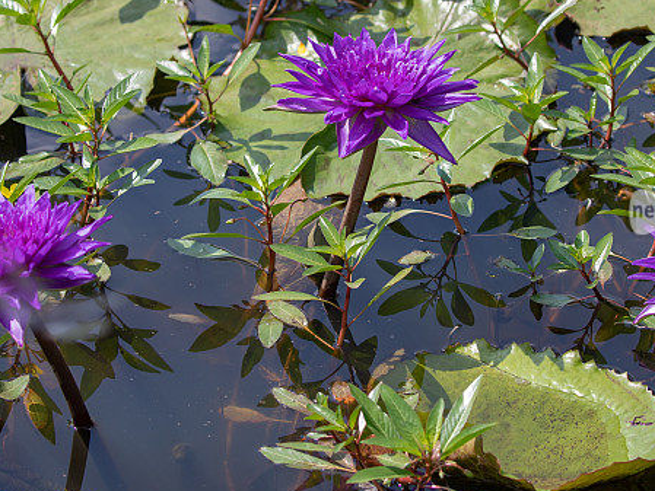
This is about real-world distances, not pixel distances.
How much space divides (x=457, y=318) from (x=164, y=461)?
1.00m

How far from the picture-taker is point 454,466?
2.44m

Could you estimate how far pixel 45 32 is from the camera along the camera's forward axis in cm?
389

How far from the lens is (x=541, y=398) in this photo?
2.48 metres

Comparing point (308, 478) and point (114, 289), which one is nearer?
point (308, 478)

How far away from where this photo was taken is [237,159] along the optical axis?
10.6ft

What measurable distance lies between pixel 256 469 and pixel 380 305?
0.70 m

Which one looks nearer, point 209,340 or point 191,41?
point 209,340

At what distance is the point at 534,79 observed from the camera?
125 inches

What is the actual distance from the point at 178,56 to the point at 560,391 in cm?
208

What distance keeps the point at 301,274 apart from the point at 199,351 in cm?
46

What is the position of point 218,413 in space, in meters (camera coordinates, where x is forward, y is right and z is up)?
(2.75, -0.33, -0.50)

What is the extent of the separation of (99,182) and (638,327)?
1.83 m

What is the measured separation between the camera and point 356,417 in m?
2.52

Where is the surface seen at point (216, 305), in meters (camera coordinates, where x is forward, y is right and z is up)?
(3.05, -0.37, -0.20)

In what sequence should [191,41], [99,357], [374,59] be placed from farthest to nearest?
[191,41] > [99,357] > [374,59]

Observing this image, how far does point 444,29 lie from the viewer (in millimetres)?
3651

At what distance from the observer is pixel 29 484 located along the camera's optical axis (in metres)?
2.63

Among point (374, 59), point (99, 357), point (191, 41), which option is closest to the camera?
point (374, 59)

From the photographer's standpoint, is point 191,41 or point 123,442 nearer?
point 123,442

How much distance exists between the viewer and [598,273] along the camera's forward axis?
2870 millimetres

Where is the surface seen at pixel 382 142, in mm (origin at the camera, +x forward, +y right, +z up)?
(3034, 188, 350)

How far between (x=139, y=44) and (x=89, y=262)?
43.5 inches
